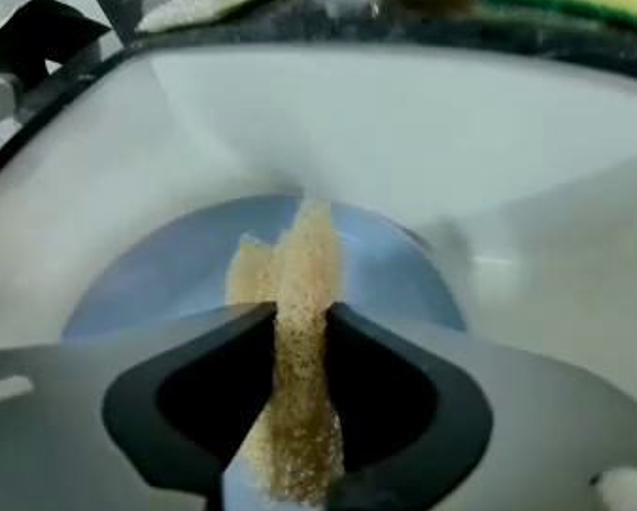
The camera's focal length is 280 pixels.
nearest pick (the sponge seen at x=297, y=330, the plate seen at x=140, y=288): sponge
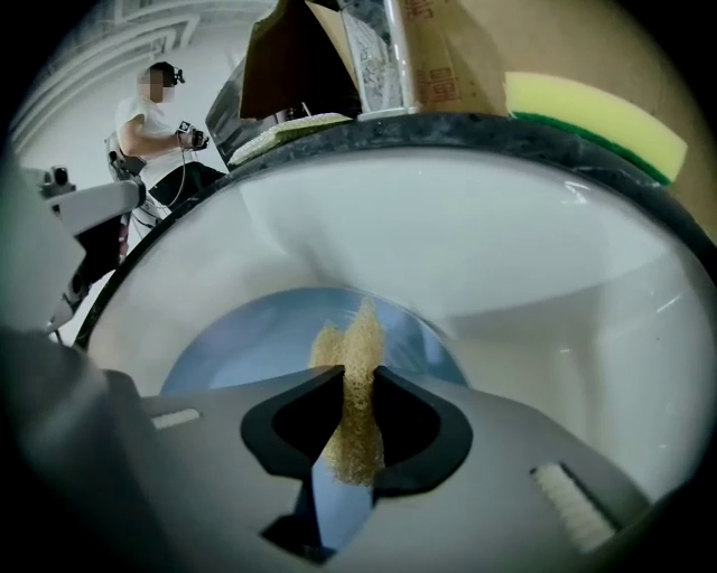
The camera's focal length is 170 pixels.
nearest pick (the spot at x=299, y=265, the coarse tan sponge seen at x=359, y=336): coarse tan sponge seen at x=359, y=336
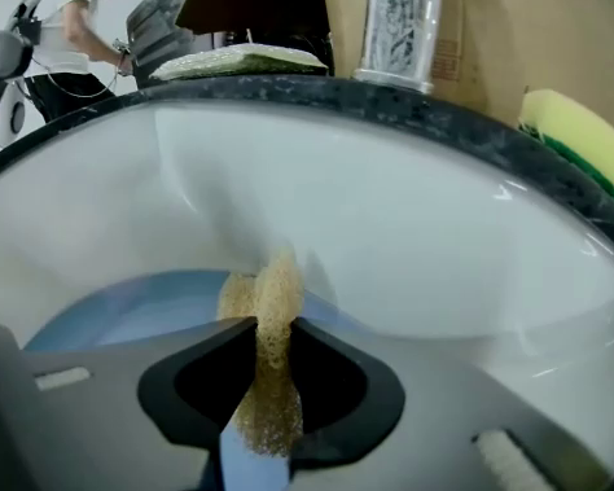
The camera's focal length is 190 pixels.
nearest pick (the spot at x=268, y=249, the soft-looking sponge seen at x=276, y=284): soft-looking sponge seen at x=276, y=284
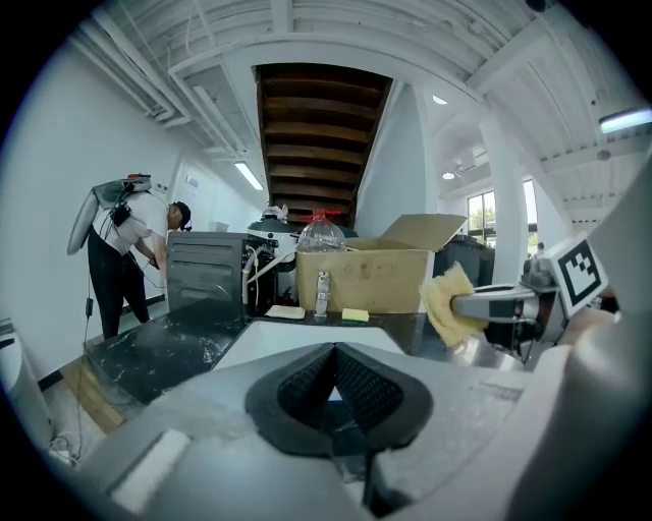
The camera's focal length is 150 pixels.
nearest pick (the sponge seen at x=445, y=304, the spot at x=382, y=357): spot at x=382, y=357
